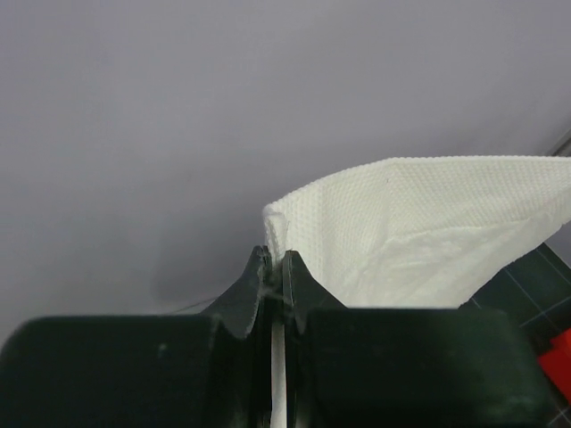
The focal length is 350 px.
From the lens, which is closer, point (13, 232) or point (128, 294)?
point (13, 232)

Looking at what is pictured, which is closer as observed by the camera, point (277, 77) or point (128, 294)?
point (277, 77)

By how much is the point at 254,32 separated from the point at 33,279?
0.26m

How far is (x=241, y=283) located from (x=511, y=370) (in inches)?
3.14

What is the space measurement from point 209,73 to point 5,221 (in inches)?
6.66

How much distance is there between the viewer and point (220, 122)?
0.825 feet

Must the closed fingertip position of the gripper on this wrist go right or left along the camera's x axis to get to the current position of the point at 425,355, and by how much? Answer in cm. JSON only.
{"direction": "right", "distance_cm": 1.6}

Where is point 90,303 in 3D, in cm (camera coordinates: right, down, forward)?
(-19.5, 8.7, 34.5)

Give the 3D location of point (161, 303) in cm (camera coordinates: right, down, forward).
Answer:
(-14.6, 10.2, 40.8)

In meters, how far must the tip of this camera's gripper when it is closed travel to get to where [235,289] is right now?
0.05

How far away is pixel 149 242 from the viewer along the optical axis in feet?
1.04

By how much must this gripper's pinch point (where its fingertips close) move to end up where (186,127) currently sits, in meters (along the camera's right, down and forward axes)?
(-0.066, -0.079, 0.092)

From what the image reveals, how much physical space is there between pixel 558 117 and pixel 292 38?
0.51 m

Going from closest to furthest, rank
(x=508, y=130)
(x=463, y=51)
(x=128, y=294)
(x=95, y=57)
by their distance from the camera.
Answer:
1. (x=95, y=57)
2. (x=463, y=51)
3. (x=128, y=294)
4. (x=508, y=130)

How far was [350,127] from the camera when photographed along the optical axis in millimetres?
321

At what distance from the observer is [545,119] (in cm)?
50.8

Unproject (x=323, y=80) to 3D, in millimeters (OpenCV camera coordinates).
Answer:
(28, -102, 264)

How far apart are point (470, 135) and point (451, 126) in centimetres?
5.8

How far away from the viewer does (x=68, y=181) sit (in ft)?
0.76

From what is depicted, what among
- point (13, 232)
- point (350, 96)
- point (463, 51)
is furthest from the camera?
point (463, 51)

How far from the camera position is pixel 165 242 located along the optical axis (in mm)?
327

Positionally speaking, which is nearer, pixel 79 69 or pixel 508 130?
pixel 79 69

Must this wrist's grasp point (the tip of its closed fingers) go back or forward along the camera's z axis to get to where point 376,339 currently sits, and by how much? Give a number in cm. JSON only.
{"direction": "back", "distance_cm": 11.7}

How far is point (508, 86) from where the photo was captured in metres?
0.39

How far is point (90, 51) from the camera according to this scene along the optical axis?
0.588ft

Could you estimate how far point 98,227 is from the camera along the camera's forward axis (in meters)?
0.28

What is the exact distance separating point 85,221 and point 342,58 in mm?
228
